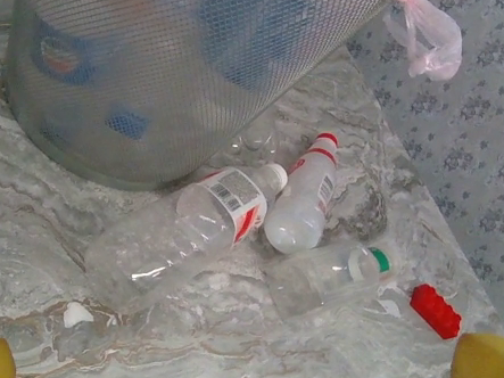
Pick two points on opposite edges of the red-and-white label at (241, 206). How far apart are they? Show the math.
True size ~ 5.6 cm
Opposite edges: (221, 172), (254, 226)
Size in pixels = sqrt((254 - 221)**2 + (226 - 172)**2) = 63 px
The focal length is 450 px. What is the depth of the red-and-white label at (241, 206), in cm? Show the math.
Depth = focal length * true size / size in pixels = 450 * 5.6 / 63 = 40.0 cm
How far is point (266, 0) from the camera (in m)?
0.223
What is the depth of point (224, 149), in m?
0.460
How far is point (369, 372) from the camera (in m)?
0.455
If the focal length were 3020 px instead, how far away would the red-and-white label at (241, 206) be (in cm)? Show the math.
Depth = focal length * true size / size in pixels = 3020 * 5.6 / 63 = 268.4 cm
